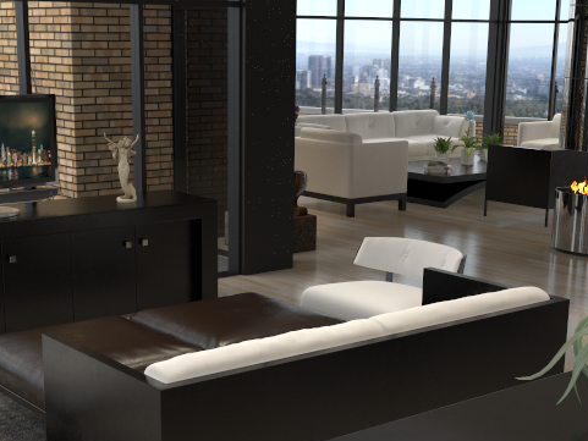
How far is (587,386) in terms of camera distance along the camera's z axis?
7.78 ft

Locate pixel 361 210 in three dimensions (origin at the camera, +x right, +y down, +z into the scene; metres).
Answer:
(0.72, -0.10, 11.63)

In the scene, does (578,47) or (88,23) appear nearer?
(88,23)

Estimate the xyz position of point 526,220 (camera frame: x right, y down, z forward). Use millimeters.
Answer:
(2375, 8, 11141)

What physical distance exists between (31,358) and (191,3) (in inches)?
153

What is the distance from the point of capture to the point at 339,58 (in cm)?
1404

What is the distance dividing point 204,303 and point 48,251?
5.09 feet

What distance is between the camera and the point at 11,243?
6.45 meters

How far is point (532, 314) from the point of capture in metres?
4.41

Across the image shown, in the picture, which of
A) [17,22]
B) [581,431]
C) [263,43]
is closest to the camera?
[581,431]

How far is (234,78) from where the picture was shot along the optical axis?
8.19 meters

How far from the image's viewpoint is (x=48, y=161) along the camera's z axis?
677cm

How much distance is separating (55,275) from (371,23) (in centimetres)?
855

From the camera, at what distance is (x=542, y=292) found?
4.55 metres

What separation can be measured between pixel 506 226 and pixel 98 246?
5.16 m

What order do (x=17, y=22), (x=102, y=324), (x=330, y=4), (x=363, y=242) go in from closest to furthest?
(x=102, y=324) → (x=363, y=242) → (x=17, y=22) → (x=330, y=4)

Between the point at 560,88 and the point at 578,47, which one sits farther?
the point at 560,88

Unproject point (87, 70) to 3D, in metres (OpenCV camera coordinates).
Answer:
(-1.40, -1.01, 7.40)

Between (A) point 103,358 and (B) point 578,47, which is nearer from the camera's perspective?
(A) point 103,358

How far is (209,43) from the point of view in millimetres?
8007

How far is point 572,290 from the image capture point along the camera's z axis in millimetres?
8042

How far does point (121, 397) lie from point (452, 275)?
6.62 ft

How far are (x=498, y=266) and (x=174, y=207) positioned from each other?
306 cm
